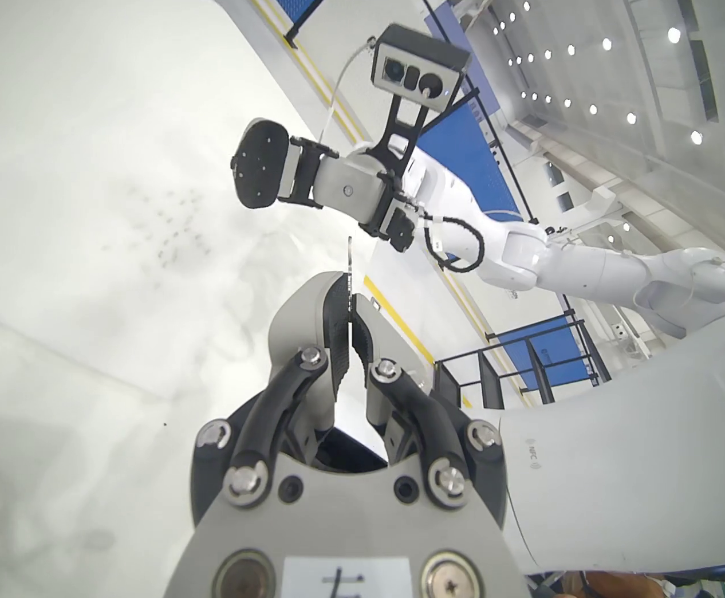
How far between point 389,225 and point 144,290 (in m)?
0.224

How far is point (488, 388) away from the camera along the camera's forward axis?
188.0cm

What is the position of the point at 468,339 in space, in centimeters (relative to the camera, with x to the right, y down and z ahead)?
(143.2, 55.2, 372.1)

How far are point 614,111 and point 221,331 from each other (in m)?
6.568

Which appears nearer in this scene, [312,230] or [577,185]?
[312,230]

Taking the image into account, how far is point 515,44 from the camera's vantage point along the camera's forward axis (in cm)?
510.0

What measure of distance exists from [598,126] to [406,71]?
692.1 centimetres

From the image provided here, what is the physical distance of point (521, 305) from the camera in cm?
382.7

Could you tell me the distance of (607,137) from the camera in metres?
4.689

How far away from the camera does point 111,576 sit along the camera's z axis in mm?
153

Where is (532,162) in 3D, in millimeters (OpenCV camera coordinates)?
(3446, -2761, 5486)

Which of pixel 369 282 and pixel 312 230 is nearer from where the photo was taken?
pixel 312 230

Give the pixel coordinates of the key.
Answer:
(350, 261)

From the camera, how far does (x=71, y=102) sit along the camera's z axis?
8.71 inches

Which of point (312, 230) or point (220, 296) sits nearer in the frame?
point (220, 296)

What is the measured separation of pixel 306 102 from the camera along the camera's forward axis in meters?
2.340

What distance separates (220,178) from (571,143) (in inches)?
280.48

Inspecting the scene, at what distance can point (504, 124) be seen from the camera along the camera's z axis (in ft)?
19.241
